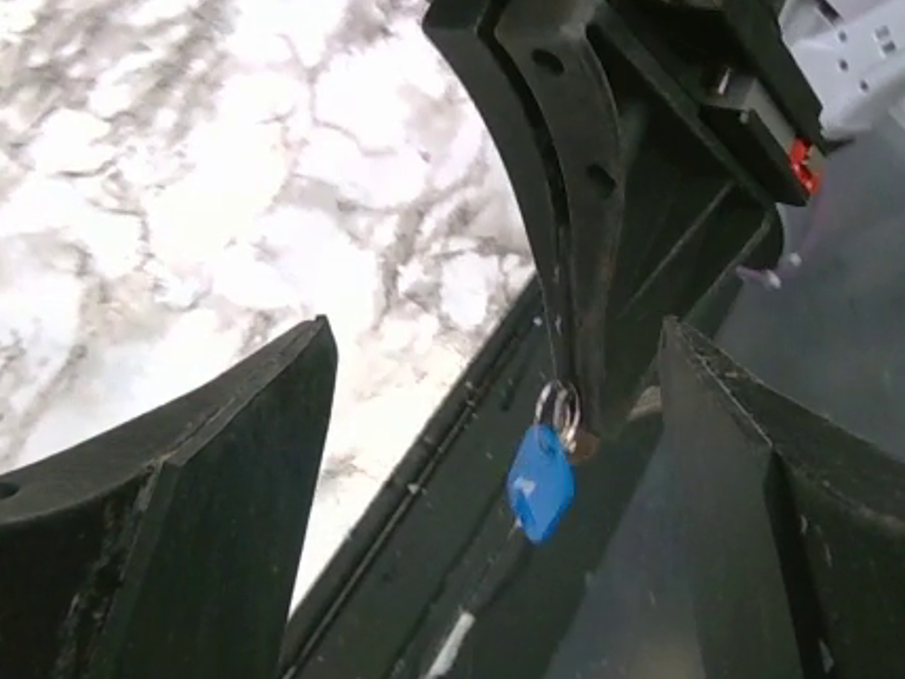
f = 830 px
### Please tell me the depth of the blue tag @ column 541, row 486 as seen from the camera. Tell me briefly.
The blue tag @ column 541, row 486 is at a depth of 214 millimetres.

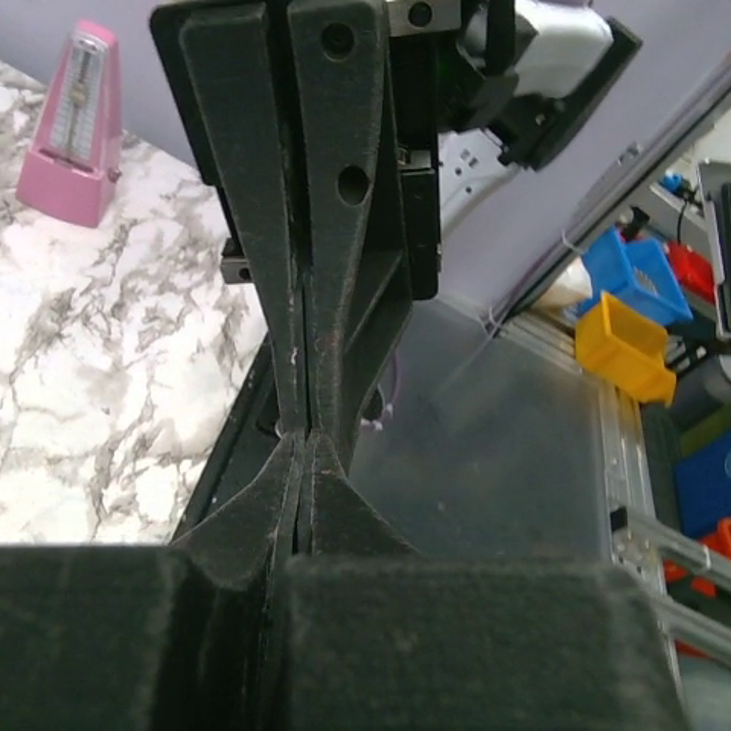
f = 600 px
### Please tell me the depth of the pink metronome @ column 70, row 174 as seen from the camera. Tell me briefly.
The pink metronome @ column 70, row 174 is at a depth of 649 millimetres.

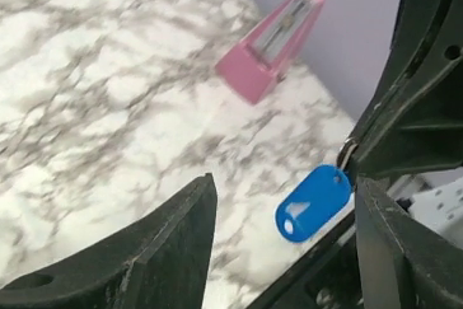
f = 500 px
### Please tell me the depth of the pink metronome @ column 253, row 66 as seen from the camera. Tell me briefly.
The pink metronome @ column 253, row 66 is at a depth of 794 millimetres.

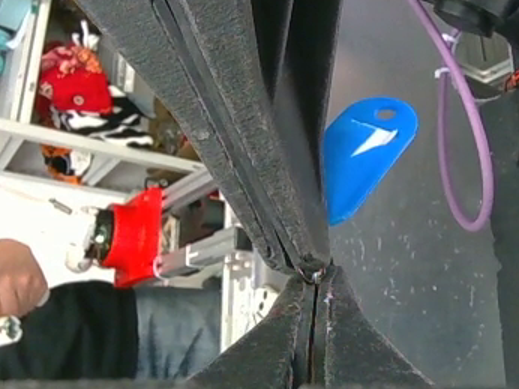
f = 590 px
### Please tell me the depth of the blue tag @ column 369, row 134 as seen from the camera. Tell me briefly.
The blue tag @ column 369, row 134 is at a depth of 132 millimetres.

